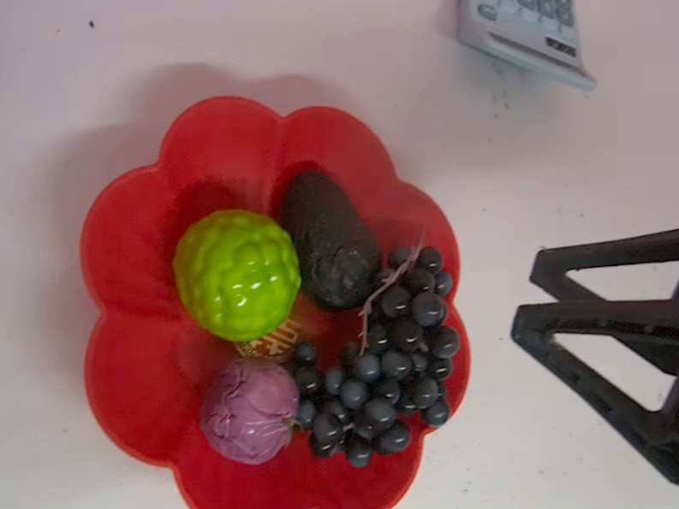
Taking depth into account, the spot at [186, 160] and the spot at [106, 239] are 3 in apart.
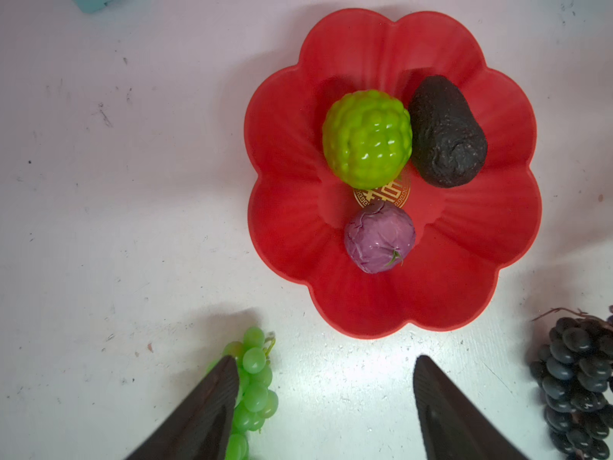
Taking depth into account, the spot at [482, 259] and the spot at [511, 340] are 4 in apart.
